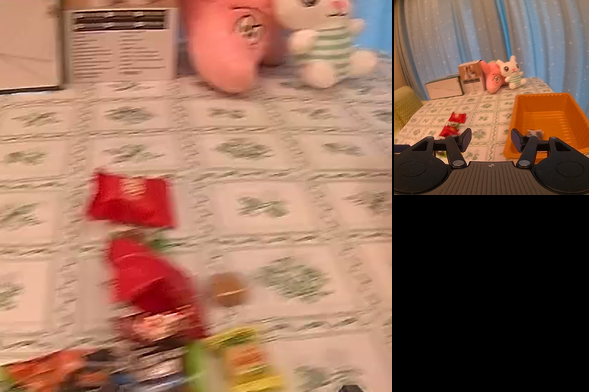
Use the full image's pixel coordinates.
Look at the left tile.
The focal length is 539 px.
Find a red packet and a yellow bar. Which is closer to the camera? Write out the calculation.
Red packet: at (130, 199), depth ≈ 38.5 cm
Yellow bar: at (247, 368), depth ≈ 29.0 cm
Compare the depths: 29.0 < 38.5
Closer to the camera: yellow bar
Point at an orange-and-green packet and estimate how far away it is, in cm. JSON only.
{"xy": [53, 379], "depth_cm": 26.0}
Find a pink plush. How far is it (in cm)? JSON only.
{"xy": [232, 20], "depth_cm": 59.5}
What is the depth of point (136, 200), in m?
0.387
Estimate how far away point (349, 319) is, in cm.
34.2
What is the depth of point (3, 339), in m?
0.301
